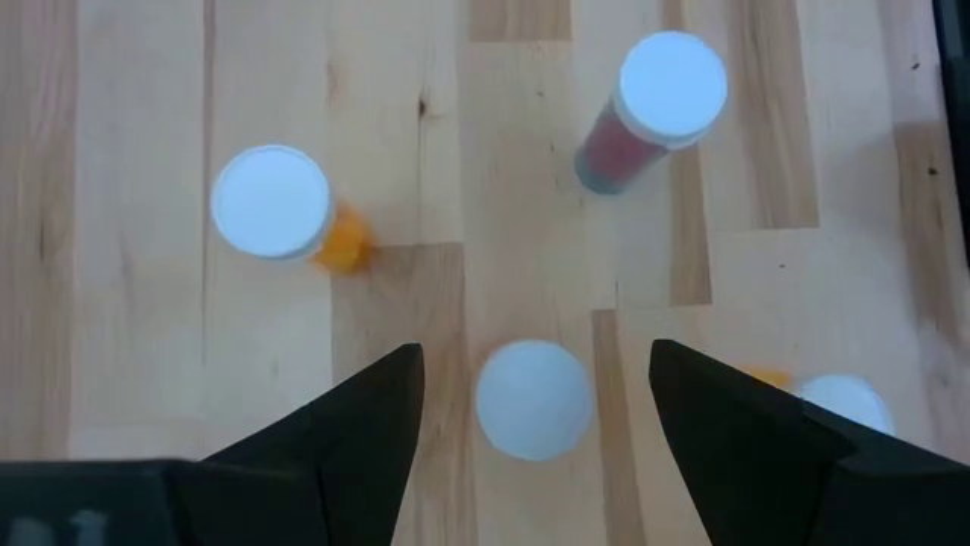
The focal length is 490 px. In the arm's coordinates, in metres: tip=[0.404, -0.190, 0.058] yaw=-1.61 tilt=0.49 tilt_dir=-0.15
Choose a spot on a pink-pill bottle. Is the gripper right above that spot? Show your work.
Pink-pill bottle: pixel (664, 93)
Going straight down, the gripper lands at: (534, 363)
Offset right in the picture ≈ 0.031 m
Offset up in the picture ≈ 0.062 m
Picture right, in the arm's axes = (cos(yaw), sin(yaw)) = (cos(-1.61), sin(-1.61)) = (-0.039, -0.999)
Picture up, in the arm's axes = (-sin(yaw), cos(yaw)) = (0.999, -0.039)
Move = offset right * picture right + offset up * picture up = 0.031 * (-0.039, -0.999) + 0.062 * (0.999, -0.039) = (0.061, -0.033) m
New position = tip + move = (0.404, -0.190) + (0.061, -0.033) = (0.465, -0.223) m
Distance to move = sqrt(0.061^2 + (-0.033)^2) = 0.069 m
Lined up (within 0.02 m)? 0.069 >= 0.02, so no
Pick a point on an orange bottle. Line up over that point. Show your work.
Orange bottle: pixel (272, 203)
Going straight down, the gripper lands at: (534, 363)
Offset right in the picture ≈ -0.057 m
Offset up in the picture ≈ 0.036 m
Picture right, in the arm's axes = (cos(yaw), sin(yaw)) = (cos(-1.61), sin(-1.61)) = (-0.039, -0.999)
Picture up, in the arm's axes = (-sin(yaw), cos(yaw)) = (0.999, -0.039)
Move = offset right * picture right + offset up * picture up = -0.057 * (-0.039, -0.999) + 0.036 * (0.999, -0.039) = (0.038, 0.056) m
New position = tip + move = (0.404, -0.190) + (0.038, 0.056) = (0.442, -0.134) m
Distance to move = sqrt(0.038^2 + 0.056^2) = 0.068 m
Lined up before moving (within 0.02 m)? 0.068 >= 0.02, so no
